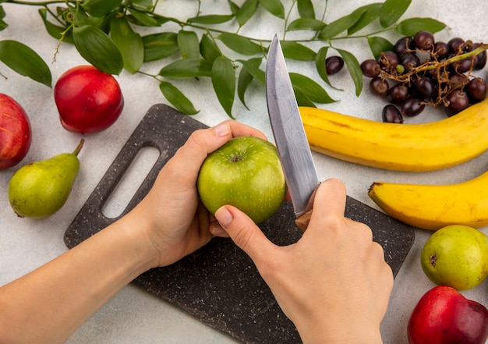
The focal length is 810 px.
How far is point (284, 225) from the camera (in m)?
0.792
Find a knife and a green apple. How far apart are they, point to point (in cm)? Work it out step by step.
Knife: pixel (289, 135), depth ≈ 67.2 cm
Green apple: pixel (243, 178), depth ≈ 66.2 cm
Difference in the image plane ≈ 5.2 cm
Depth difference = 67.2 − 66.2 = 1.0 cm
Total distance = √(difference in the image plane² + depth difference²) = √(5.2² + 1.0²) = 5.3 cm
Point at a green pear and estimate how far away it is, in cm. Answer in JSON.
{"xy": [44, 185], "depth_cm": 77.6}
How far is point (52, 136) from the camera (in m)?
0.851
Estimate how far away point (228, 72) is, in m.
0.827
